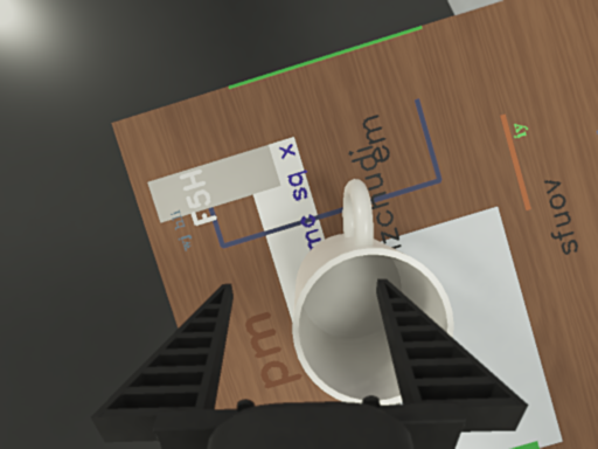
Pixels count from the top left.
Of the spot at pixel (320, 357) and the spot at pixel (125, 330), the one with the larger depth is the spot at pixel (125, 330).
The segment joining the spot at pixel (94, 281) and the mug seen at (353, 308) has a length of 19.6 centimetres.
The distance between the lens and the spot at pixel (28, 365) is 29.5 centimetres.
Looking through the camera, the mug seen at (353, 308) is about 28.4 centimetres away.
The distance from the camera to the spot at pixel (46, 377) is 29.6 centimetres.
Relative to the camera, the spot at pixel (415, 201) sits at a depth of 28.4 centimetres.
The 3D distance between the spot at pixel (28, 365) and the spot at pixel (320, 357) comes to 23.2 centimetres.
